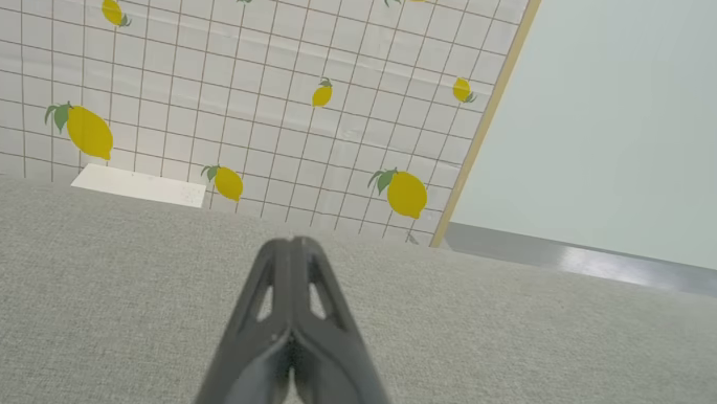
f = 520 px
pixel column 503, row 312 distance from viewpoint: 15.8 in
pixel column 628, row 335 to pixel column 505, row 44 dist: 23.3 in
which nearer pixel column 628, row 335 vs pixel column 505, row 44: Pixel column 628, row 335
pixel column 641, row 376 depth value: 14.9 in
